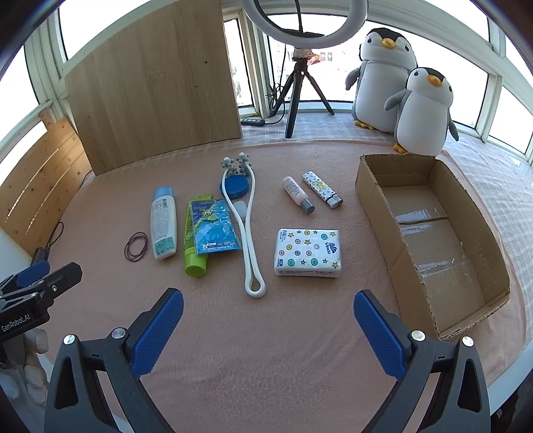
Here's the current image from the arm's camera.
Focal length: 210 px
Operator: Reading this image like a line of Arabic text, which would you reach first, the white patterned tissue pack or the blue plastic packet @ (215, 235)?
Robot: the white patterned tissue pack
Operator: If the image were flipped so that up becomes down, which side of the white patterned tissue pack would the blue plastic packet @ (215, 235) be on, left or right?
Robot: left
